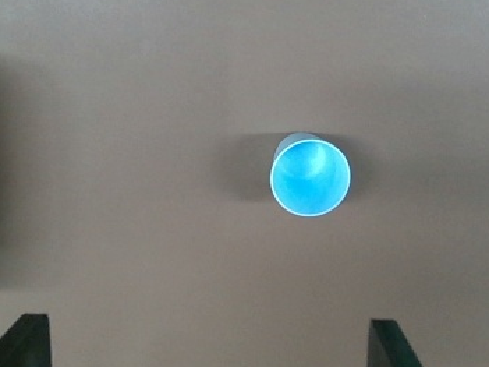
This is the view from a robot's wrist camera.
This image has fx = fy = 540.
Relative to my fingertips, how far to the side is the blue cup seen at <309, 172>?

Right 8.1 centimeters

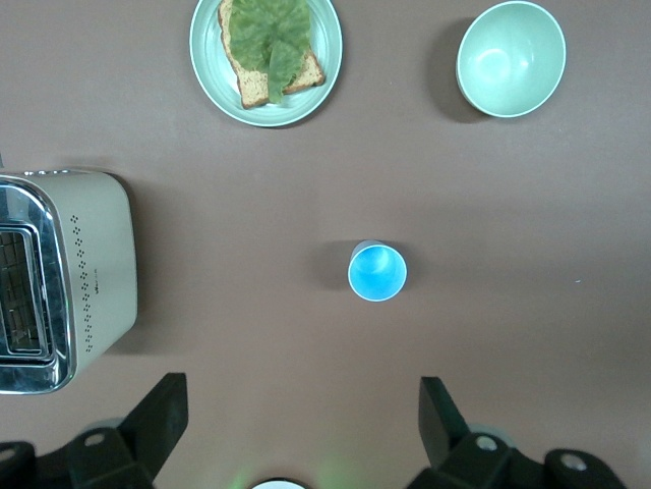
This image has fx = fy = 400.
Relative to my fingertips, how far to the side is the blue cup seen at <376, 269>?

Right 8.1 centimeters

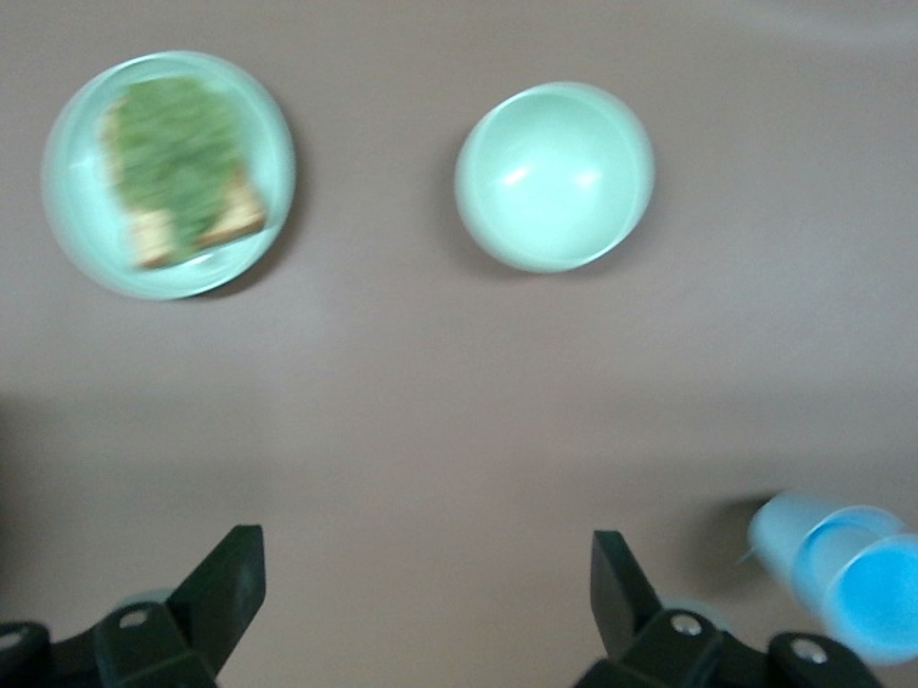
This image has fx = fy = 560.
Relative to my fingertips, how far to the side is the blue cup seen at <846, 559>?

Right 25.3 centimeters

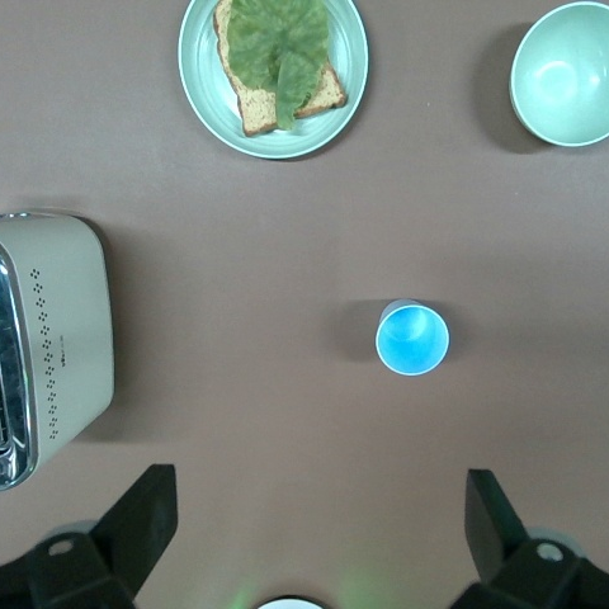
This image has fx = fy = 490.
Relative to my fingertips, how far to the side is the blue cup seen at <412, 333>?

Right 8.1 centimeters

